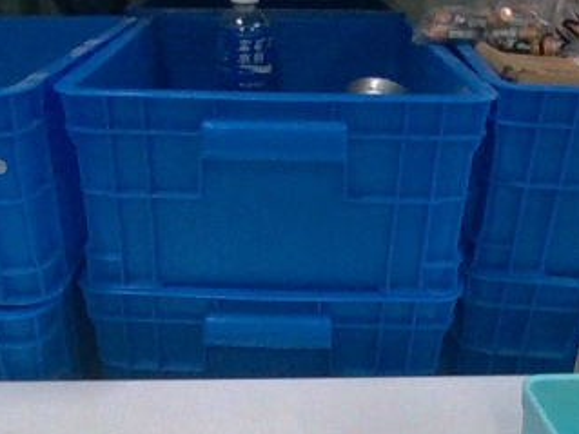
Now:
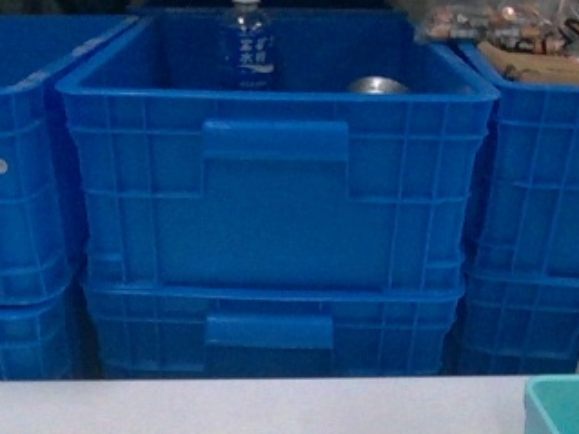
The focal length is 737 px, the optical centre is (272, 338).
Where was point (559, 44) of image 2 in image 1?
[557, 45]
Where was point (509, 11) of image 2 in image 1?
[506, 12]
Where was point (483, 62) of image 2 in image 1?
[481, 63]
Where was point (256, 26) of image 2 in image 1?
[255, 26]
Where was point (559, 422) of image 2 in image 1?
[557, 421]
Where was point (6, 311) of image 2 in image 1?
[5, 311]
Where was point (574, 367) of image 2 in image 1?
[572, 367]
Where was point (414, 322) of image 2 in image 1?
[412, 322]
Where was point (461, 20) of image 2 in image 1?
[459, 21]
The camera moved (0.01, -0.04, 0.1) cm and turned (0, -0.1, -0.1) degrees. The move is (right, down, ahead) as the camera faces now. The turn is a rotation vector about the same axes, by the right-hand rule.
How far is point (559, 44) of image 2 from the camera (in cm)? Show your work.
In image 1: (557, 45)
Lens distortion: small
Without the rotation = (557, 45) rotated by (0, 0.1, 0.1) degrees = (559, 45)
Parallax in y = 45 - 44 = 1 px, too small to triangulate
Depth by eye ≈ 72.0 cm
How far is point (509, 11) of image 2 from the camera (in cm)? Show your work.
In image 1: (506, 12)
Lens distortion: small
Without the rotation = (506, 12) rotated by (0, 0.1, 0.1) degrees = (508, 12)
Parallax in x = 508 - 509 = -1 px, too small to triangulate
Depth by eye ≈ 72.6 cm
